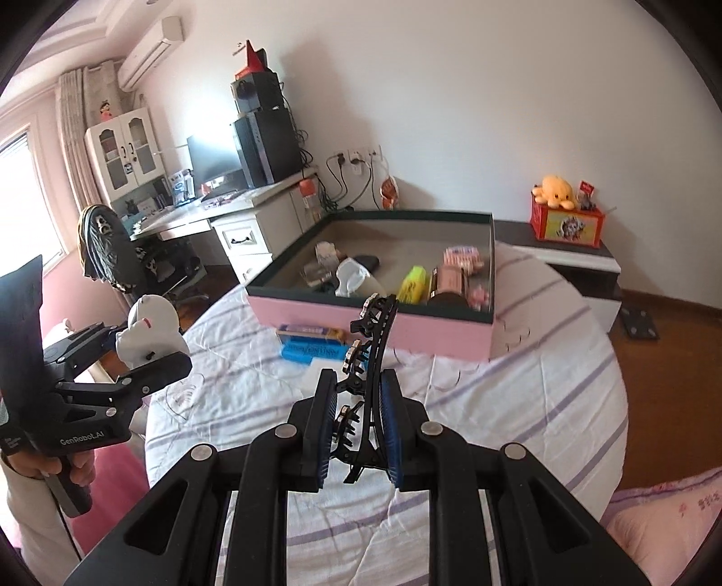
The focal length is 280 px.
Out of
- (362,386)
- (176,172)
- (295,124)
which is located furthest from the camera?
(176,172)

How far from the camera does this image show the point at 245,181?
1.348 metres

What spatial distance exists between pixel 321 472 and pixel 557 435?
202mm

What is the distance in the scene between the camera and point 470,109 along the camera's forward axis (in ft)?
3.028

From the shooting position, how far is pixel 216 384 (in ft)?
0.919

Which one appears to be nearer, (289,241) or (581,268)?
(581,268)

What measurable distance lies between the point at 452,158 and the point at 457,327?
3.939 ft

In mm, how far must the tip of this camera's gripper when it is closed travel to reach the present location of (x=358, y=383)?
18

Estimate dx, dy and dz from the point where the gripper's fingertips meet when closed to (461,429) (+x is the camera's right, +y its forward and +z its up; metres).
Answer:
(0.082, 0.064, -0.058)

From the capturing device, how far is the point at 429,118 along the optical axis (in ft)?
3.373

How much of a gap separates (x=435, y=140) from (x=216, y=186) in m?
1.417

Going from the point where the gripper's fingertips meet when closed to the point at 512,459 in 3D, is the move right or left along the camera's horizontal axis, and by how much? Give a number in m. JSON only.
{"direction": "right", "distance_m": 0.041}

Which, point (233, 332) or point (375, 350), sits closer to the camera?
point (375, 350)

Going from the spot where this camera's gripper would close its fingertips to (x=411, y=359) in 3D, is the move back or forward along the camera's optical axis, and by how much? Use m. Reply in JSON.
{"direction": "forward", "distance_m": 0.135}

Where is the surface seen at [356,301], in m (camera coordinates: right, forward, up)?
(0.001, 0.263, 0.006)

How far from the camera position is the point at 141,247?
1513 millimetres

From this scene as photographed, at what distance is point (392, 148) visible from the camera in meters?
1.187

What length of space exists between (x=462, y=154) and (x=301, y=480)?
137.4cm

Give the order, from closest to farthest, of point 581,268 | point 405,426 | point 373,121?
point 405,426
point 581,268
point 373,121

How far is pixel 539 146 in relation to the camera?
89.2 centimetres

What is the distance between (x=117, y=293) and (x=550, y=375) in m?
2.656

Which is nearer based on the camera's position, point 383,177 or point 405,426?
point 405,426

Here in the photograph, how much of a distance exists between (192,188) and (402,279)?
2083mm

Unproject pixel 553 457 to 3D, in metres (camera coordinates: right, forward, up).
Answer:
(0.150, 0.148, -0.113)

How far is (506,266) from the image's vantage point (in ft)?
1.136

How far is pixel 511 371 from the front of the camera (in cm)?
22.2

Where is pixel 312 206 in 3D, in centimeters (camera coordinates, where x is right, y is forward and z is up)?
(-20.4, 123.2, 48.0)
